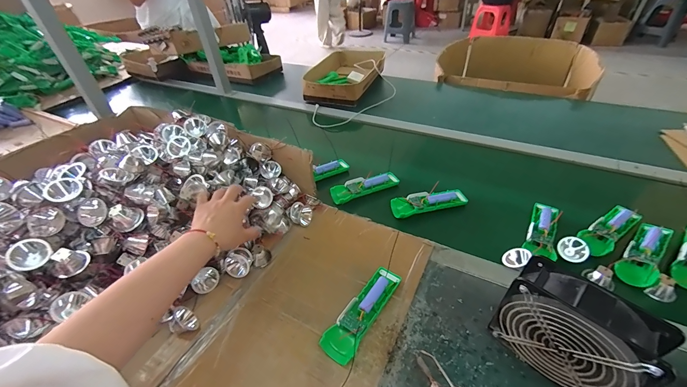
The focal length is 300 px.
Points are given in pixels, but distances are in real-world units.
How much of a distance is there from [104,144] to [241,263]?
0.337m

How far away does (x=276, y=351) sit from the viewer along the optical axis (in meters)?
0.431

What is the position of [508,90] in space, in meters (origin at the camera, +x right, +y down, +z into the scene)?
(0.535, -0.334, 0.971)

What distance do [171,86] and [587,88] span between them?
1459mm

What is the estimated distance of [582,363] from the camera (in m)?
0.336

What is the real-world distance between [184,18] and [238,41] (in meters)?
0.323

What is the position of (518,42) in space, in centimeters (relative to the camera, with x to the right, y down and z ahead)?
(70.7, -60.9, 120.7)

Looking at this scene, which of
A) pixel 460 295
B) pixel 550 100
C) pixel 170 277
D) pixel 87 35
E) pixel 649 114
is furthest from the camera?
pixel 87 35

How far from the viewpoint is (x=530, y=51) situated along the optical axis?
1.193 metres

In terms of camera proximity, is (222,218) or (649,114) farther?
(649,114)

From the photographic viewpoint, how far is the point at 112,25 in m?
1.764

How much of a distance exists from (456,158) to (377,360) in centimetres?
78.1

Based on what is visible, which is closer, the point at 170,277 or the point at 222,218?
the point at 170,277

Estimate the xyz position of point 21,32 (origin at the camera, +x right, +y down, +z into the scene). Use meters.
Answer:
(-1.237, -0.618, 1.150)

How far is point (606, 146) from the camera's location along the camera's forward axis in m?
0.726

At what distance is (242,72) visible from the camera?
1.123 m

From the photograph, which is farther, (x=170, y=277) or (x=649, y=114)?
(x=649, y=114)

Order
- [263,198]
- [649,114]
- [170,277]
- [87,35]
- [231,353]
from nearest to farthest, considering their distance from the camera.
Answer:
[170,277] → [231,353] → [263,198] → [649,114] → [87,35]

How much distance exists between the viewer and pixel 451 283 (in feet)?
1.652

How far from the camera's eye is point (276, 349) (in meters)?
0.433

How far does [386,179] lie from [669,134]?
67.6 cm

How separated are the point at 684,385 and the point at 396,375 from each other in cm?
33.5

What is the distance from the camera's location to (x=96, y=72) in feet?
3.756
